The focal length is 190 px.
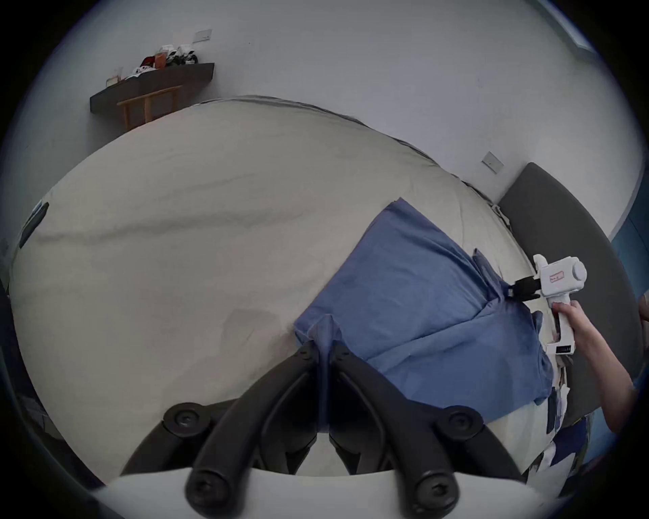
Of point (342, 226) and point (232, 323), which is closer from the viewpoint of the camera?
point (232, 323)

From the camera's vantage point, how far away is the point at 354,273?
0.246 metres

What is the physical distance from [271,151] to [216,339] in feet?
1.348

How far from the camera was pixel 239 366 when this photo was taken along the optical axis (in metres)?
0.145

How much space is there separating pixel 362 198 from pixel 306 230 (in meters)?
0.165

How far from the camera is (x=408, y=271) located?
278mm

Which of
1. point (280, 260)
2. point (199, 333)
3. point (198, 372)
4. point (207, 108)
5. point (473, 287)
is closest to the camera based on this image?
point (198, 372)

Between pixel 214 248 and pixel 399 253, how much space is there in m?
0.270

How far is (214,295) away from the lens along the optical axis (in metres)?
0.176

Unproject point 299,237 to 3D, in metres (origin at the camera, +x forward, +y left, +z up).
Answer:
(0.258, 0.034, 0.031)

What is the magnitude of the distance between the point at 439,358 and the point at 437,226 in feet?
1.082

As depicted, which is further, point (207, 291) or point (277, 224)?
point (277, 224)

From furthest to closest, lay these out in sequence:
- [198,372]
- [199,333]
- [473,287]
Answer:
[473,287] > [199,333] > [198,372]

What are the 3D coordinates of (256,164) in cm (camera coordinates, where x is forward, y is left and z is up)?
(34.5, 13.8, 19.6)

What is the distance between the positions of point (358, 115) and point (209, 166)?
1.017 meters

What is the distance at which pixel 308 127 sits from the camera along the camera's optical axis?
598 mm

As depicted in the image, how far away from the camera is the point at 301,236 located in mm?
260

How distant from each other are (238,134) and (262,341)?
53.1cm

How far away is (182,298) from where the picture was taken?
6.35 inches

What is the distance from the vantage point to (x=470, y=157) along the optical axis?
35.69 inches

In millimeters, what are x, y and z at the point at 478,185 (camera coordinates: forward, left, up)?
(1018, -1101, 536)

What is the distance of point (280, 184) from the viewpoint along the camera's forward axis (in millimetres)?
322

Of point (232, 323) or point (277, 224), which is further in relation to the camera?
point (277, 224)
